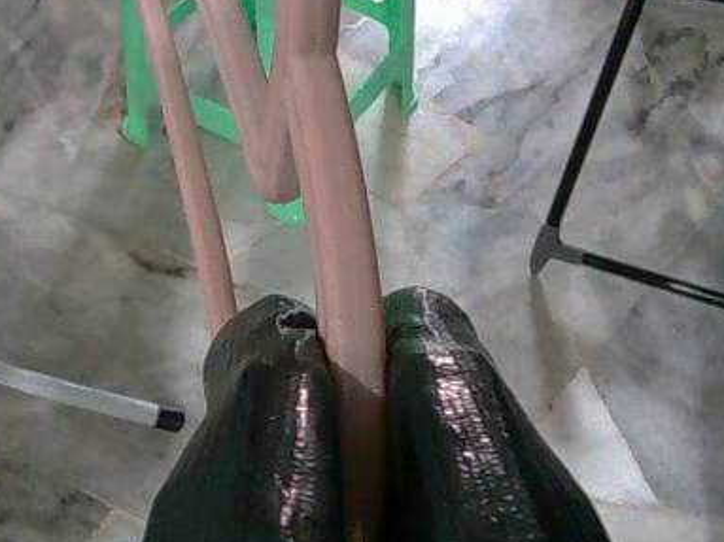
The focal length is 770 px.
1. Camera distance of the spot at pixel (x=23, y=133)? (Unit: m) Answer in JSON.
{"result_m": 1.059}
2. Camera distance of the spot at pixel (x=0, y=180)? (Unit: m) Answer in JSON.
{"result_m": 1.004}
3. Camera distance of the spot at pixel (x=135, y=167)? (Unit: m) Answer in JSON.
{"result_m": 1.036}
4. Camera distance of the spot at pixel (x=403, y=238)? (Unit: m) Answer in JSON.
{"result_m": 1.000}
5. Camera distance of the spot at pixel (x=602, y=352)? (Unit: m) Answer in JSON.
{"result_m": 0.930}
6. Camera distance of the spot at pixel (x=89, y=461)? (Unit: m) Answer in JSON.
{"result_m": 0.792}
